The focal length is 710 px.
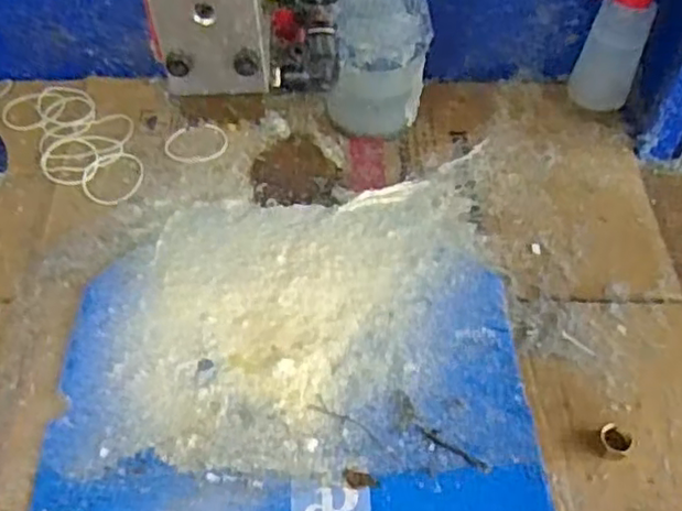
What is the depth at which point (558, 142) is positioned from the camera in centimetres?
60.3

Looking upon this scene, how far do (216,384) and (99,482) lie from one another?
0.089 meters

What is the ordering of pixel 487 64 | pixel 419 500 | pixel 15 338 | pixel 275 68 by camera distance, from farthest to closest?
pixel 487 64
pixel 15 338
pixel 419 500
pixel 275 68

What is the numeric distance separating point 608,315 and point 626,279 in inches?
1.48

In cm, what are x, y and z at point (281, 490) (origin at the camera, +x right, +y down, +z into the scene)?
(-3.5, 13.9, 42.1)

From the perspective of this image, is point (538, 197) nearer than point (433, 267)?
No

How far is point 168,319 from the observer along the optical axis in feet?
1.592

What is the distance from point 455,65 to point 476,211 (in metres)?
0.161

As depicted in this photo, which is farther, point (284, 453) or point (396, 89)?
point (396, 89)

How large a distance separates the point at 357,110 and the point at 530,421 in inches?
11.12

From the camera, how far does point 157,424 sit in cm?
44.3

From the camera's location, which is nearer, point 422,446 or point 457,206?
point 422,446

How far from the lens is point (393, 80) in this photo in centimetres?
57.1

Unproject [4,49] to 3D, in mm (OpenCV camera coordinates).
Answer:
(-294, -181, 623)

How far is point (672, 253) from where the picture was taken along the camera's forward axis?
1.791 ft

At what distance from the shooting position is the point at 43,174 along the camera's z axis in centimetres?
56.8

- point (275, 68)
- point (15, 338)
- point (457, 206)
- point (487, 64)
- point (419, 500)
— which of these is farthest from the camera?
point (487, 64)

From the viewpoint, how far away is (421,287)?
504 mm

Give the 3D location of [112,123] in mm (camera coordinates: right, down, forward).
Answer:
(-195, -113, 610)

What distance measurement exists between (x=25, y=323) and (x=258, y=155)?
0.734 feet

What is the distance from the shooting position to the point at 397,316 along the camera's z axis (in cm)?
49.0

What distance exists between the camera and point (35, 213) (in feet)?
1.796

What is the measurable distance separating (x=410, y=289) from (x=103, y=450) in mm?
227
